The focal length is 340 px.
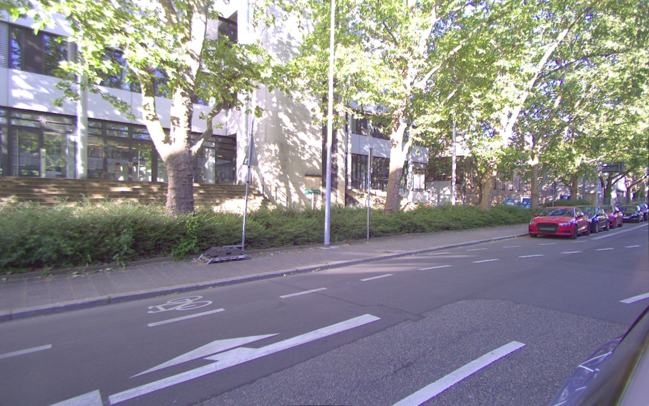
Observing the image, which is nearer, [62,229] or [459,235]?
[62,229]

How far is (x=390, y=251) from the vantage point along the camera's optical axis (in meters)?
10.2

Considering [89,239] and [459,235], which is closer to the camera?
[89,239]

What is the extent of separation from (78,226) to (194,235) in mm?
2291

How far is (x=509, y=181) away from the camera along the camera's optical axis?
57929 mm

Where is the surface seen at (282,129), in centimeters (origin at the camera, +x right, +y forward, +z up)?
(-219, 1922, 385)

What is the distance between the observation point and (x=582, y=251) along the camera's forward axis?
10301 mm

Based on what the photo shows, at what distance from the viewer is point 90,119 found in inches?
691

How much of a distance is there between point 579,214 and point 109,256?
1824 centimetres

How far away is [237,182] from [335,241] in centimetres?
1145

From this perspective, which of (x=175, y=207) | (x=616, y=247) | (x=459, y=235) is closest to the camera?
(x=175, y=207)

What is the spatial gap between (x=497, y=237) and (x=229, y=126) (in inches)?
655

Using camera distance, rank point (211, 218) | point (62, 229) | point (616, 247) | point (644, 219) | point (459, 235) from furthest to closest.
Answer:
point (644, 219) > point (459, 235) > point (616, 247) > point (211, 218) > point (62, 229)

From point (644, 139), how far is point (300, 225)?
123 feet

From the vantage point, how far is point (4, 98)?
15279 millimetres

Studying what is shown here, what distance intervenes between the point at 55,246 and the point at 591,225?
20858 mm

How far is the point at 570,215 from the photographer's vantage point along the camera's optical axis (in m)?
15.1

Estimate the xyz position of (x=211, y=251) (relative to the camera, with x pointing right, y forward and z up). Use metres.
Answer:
(-2.54, 7.86, -1.18)

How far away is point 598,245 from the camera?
11.7 metres

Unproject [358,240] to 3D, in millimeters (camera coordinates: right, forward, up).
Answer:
(1322, 11668, -1391)

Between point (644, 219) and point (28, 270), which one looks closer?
point (28, 270)

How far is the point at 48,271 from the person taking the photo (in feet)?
20.5

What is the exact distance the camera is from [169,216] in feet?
26.3
